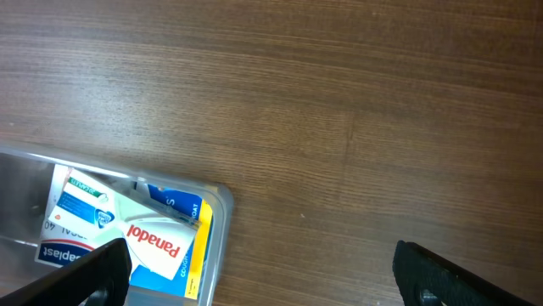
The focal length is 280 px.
Prompt: How much more must the gripper move forward for its fingers to be level with the container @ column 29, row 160? Report lengths in m.
Response: 0.204 m

Prompt: Would the gripper have to move left or right to meet the container?
Response: Left

